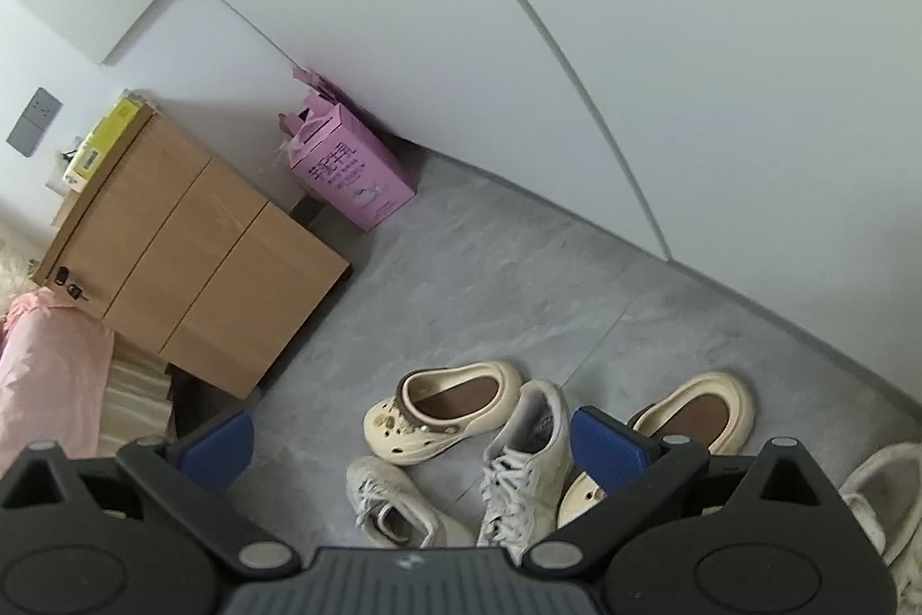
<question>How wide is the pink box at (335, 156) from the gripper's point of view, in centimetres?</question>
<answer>Something like 18 centimetres.</answer>
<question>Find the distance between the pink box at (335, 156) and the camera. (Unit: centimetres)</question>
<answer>Looks like 96 centimetres.</answer>
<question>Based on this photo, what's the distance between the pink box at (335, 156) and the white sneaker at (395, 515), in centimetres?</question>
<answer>The distance is about 67 centimetres.</answer>
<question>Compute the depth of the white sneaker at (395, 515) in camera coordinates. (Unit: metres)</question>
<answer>Roughly 0.68 metres.</answer>
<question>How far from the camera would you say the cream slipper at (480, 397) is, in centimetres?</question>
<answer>70 centimetres, roughly.</answer>
